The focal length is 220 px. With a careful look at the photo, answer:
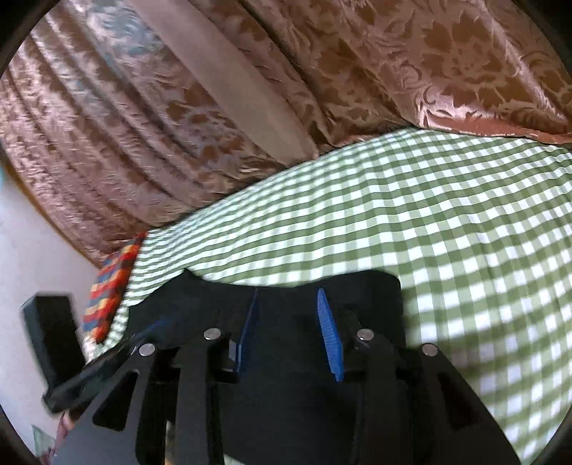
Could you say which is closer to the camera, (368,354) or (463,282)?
(368,354)

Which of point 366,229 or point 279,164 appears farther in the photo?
point 279,164

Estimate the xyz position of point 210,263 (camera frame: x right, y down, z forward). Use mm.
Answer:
(-137, 43, 384)

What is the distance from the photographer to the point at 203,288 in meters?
0.323

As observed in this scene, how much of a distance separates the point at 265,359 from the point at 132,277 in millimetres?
631

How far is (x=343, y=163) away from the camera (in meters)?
0.355

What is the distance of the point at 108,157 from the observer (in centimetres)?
40.0

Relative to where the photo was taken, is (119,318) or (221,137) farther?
(119,318)

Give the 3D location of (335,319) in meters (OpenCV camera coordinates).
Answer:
(0.022, 0.035, 0.089)

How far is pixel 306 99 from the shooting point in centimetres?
32.0

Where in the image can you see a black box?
[54, 333]

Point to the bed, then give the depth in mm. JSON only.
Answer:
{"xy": [447, 215], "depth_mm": 203}

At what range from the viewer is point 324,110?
0.346 m

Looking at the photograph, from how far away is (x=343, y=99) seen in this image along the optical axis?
318mm

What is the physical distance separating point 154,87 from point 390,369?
1.554ft

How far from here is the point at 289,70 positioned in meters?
0.273

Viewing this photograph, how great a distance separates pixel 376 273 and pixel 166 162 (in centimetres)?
47.8

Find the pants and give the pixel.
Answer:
(286, 393)

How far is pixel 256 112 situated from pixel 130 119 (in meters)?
0.272

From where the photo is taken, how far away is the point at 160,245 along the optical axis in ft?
1.986
